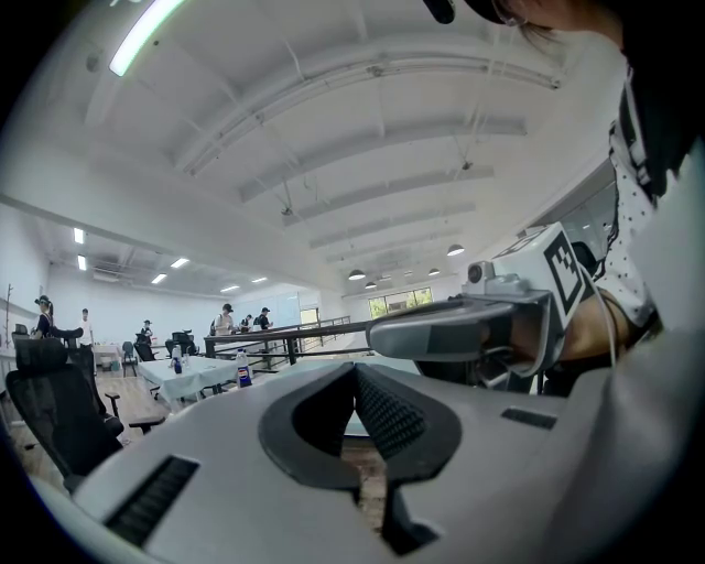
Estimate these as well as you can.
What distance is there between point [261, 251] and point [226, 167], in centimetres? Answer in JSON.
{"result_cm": 184}

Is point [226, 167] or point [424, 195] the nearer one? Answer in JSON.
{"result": "point [226, 167]"}

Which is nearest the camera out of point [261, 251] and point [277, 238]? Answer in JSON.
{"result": "point [261, 251]"}

